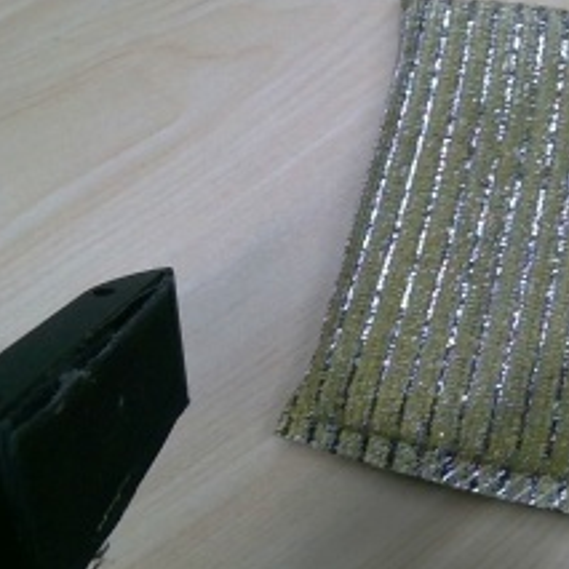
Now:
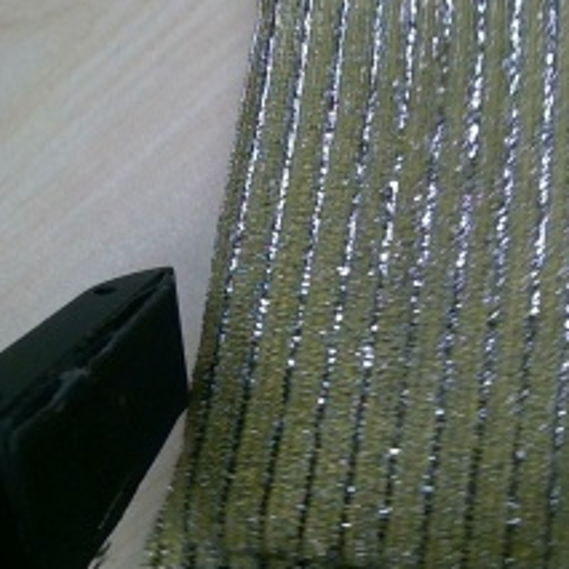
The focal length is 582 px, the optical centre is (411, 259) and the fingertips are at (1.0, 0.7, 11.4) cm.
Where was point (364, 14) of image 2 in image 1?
[478, 63]
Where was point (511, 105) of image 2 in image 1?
out of view
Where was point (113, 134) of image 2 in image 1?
[282, 138]
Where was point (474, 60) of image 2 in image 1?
[553, 101]
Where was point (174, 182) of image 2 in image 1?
[326, 175]
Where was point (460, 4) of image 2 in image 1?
[546, 63]
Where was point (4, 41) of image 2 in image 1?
[208, 67]
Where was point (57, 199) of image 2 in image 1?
[238, 180]
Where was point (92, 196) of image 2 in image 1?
[264, 180]
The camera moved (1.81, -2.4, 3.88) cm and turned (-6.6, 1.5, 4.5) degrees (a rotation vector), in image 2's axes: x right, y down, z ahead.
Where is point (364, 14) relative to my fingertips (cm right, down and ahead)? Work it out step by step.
Match in image 1: (478, 63)
Lens distortion: small
Corrected for the turn = (478, 63) rotated by (6.6, -1.5, -4.5) degrees = (446, -19)
Disparity in x = 446 - 364 = 82 px
Pixels from centre = 446 - 411 = 35 px
Depth = (focal length × move right - pixels from centre × move ahead) / disparity = (582 × 1.81 - 35 × 3.88) / 82 = (1053.42 - 135.8) / 82 = 917.62 / 82 = 11.2 cm
Right of the camera = (x - centre x) × depth / focal length = (364 - 411) × 11.2 / 582 = -0.9 cm
Down from the camera = (y - centre y) × depth / focal length = (14 - 259) × 11.2 / 582 = -4.7 cm
Offset = (right, down, depth) - fingertips = (-0.9, -4.7, 11.2) - (1.0, 0.7, 11.4) = (-1.9, -5.4, -0.2) cm
If I closed now, would that point be between the fingertips? no
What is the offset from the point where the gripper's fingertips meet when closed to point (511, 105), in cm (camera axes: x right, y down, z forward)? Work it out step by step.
Match in image 1: out of view, so can't triangulate
Depth by eye ≈ 10.4 cm
Right of the camera = (x - centre x) × depth / focal length = (511 - 411) × 10.4 / 582 = 1.8 cm
Down from the camera = (y - centre y) × depth / focal length = (105 - 259) × 10.4 / 582 = -2.8 cm
Offset = (right, down, depth) - fingertips = (1.8, -2.8, 10.4) - (1.0, 0.7, 11.4) = (0.8, -3.5, -1.0) cm
If I closed now, would that point be between the fingertips? no
